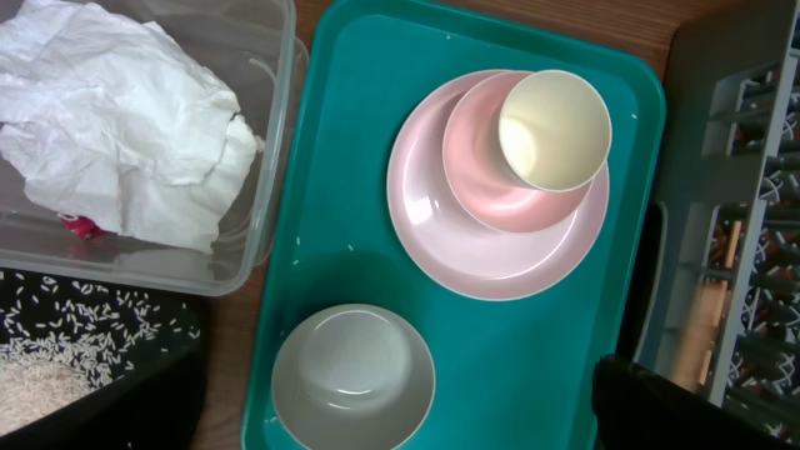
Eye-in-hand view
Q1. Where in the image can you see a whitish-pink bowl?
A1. column 494, row 186

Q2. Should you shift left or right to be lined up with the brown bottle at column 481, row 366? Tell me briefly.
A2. I'd need a view that shows the brown bottle, and this one doesn't.

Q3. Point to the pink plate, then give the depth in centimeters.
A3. column 439, row 238, 34.0 centimeters

